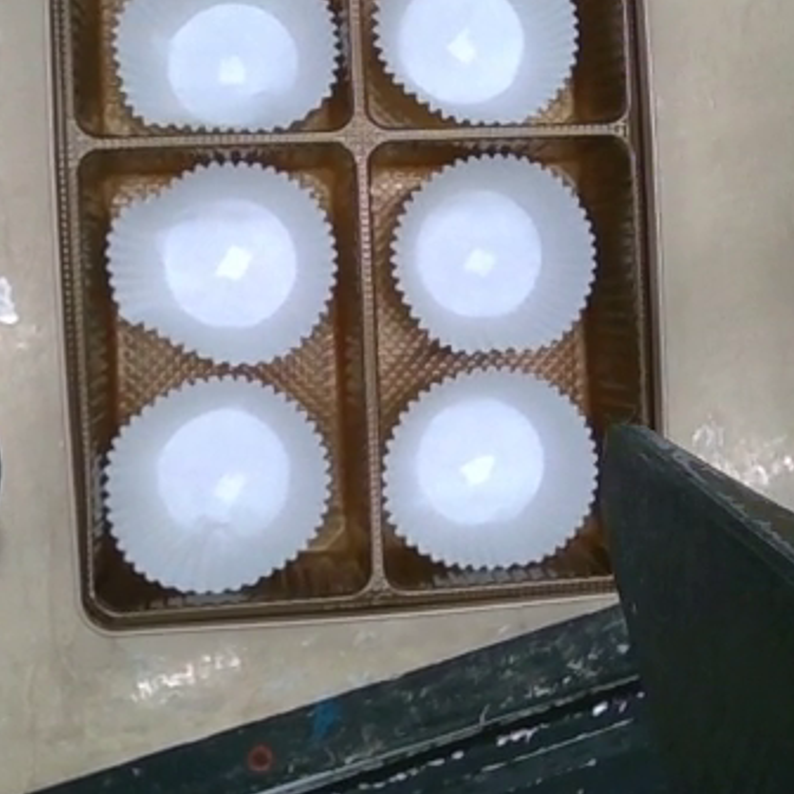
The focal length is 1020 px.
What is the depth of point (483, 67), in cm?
38.2
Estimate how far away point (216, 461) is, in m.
0.36
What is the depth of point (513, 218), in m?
0.37
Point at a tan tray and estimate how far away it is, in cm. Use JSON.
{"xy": [372, 145], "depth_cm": 34.3}
